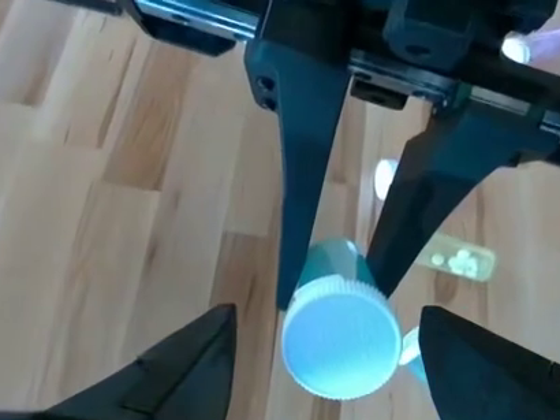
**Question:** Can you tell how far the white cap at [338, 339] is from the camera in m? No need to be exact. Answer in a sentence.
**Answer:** The z-distance from the camera to the white cap at [338, 339] is 0.10 meters.

